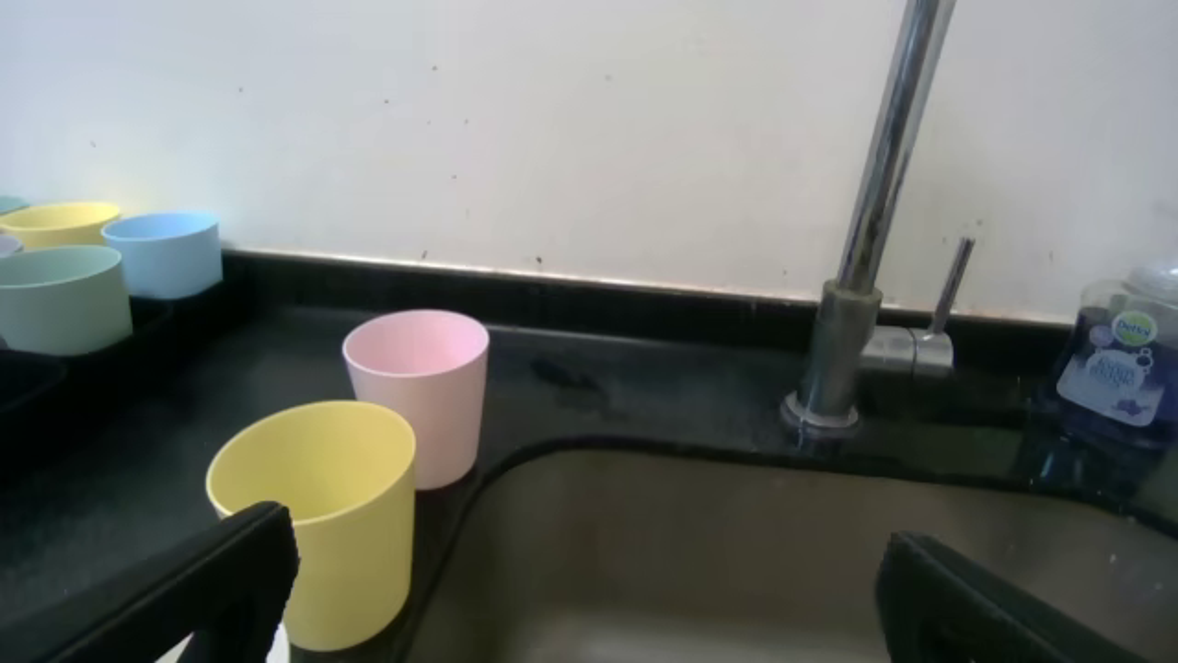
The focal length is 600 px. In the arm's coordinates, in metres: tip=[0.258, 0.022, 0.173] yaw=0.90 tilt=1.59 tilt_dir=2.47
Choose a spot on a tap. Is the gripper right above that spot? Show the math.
Tap: pixel (884, 221)
Where the gripper would land: below the image
Error right in the image: about 0.174 m
Error up in the image: about 0.282 m
Image right, in the arm's axes = (cos(yaw), sin(yaw)) = (cos(0.90), sin(0.90)) = (0.622, 0.783)
Image up, in the arm's axes = (-sin(yaw), cos(yaw)) = (-0.783, 0.622)
Move = error right * image right + error up * image up = 0.174 * (0.622, 0.783) + 0.282 * (-0.783, 0.622) = (-0.113, 0.312) m
New position = tip + move = (0.258, 0.022) + (-0.113, 0.312) = (0.145, 0.334) m
Length of the move = sqrt((-0.113)^2 + 0.312^2) = 0.332 m
Lined up (within 0.02 m)? 0.332 >= 0.02, so no
